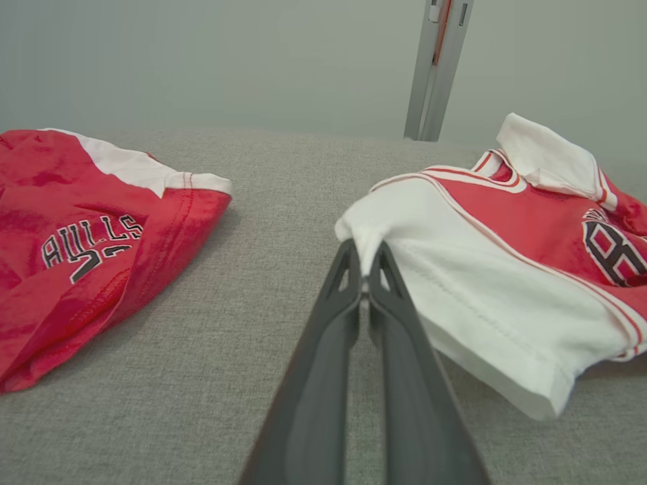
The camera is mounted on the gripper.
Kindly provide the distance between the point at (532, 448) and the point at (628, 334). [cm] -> 6.6 cm
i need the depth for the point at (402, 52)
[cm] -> 59.9 cm
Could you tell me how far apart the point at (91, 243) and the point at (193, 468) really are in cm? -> 15.5 cm
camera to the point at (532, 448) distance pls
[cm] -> 14.0 cm
